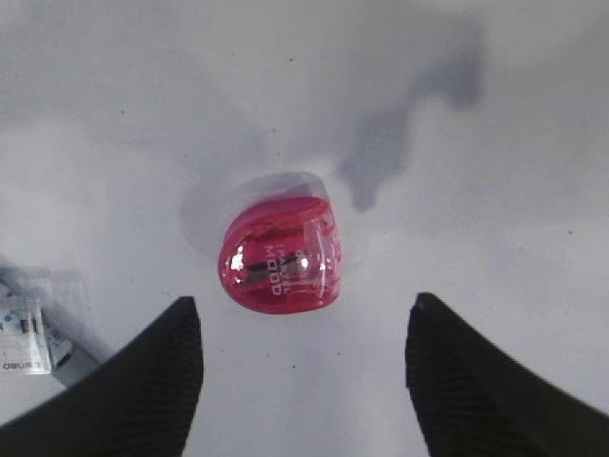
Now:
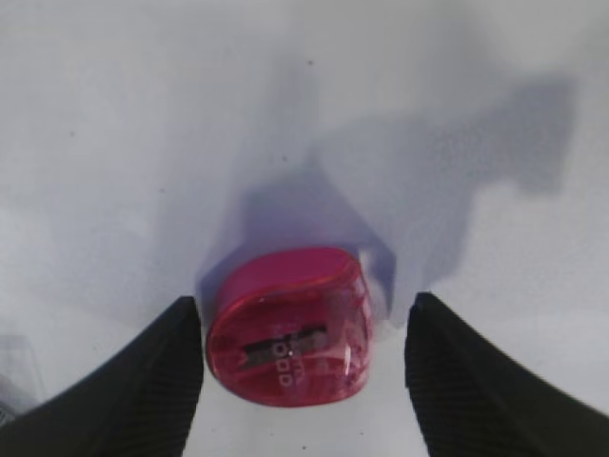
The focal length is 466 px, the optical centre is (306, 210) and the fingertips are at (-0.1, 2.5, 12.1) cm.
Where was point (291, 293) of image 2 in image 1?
[279, 222]
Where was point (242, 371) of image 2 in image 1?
[245, 287]
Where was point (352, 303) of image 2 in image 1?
[325, 231]
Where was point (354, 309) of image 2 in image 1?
[326, 236]
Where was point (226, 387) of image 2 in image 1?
[234, 299]
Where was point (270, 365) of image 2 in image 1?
[265, 280]
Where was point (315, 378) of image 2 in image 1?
[299, 289]
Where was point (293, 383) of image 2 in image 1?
[282, 292]
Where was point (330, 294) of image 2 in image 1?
[308, 224]
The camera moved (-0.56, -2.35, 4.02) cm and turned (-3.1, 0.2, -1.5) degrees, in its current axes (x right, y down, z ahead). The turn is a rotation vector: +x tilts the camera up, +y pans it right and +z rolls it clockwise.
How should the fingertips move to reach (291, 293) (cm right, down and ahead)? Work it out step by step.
Match in image 1: (279, 222)
Lens distortion: small
With the camera's turn undone = (279, 222) rotated by (3.1, -0.2, 1.5) degrees = (277, 196)
Parallax in y = 196 - 293 = -97 px
Pixels from centre = 196 - 210 = -14 px
Depth = (focal length × move down - pixels from centre × move ahead) / parallax = (466 × (-2.35) - (-14) × 4.02) / (-97) = (-1095.1 - (-56.28)) / (-97) = -1038.82 / (-97) = 10.7 cm
Right of the camera = (x - centre x) × depth / focal length = (291 - 306) × 10.7 / 466 = -0.3 cm
Down from the camera = (y - centre y) × depth / focal length = (293 - 210) × 10.7 / 466 = 1.9 cm
From the fingertips = (right, down, depth) - fingertips = (-0.3, 1.9, 10.7) - (-0.1, 2.5, 12.1) = (-0.2, -0.6, -1.4) cm
Between the fingers? maybe
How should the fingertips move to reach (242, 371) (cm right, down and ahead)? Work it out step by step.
Match in image 1: (245, 287)
Lens distortion: small
With the camera's turn undone = (245, 287) rotated by (3.1, -0.2, 1.5) degrees = (242, 260)
Parallax in y = 260 - 371 = -111 px
Pixels from centre = 260 - 210 = 50 px
Depth = (focal length × move down - pixels from centre × move ahead) / parallax = (466 × (-2.35) - 50 × 4.02) / (-111) = (-1095.1 - 201) / (-111) = -1296.1 / (-111) = 11.7 cm
Right of the camera = (x - centre x) × depth / focal length = (242 - 306) × 11.7 / 466 = -1.6 cm
Down from the camera = (y - centre y) × depth / focal length = (371 - 210) × 11.7 / 466 = 4.0 cm
From the fingertips = (right, down, depth) - fingertips = (-1.6, 4.0, 11.7) - (-0.1, 2.5, 12.1) = (-1.5, 1.5, -0.4) cm
Between the fingers? maybe
